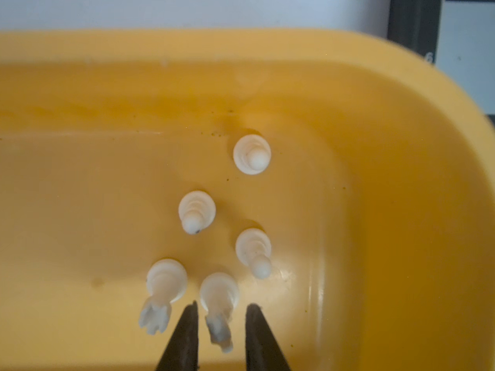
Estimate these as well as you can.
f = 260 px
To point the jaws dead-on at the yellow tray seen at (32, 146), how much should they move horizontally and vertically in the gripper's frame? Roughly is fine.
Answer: left 8 cm, then up 5 cm
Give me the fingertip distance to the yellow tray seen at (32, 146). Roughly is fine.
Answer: ~10 cm
